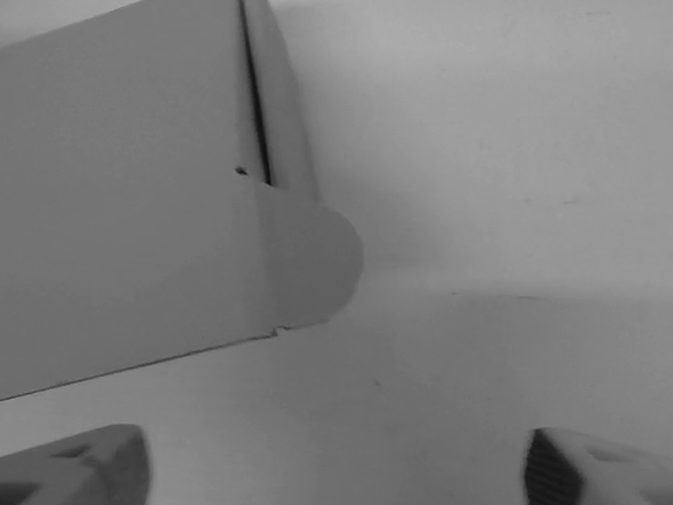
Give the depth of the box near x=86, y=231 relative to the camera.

14.7 cm.

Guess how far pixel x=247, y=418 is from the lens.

16.7 cm.

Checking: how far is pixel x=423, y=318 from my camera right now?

16.8 cm.

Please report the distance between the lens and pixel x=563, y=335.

15.8 cm.

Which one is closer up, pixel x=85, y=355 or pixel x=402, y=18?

Pixel x=85, y=355.

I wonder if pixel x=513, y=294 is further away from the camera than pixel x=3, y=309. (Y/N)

Y.

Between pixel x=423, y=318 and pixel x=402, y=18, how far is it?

12.4 cm.

